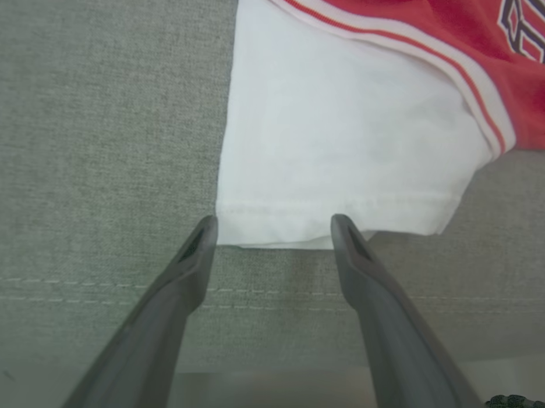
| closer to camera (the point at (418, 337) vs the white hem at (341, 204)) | point at (418, 337) |
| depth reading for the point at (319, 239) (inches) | 5 |
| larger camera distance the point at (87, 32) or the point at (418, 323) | point at (87, 32) |
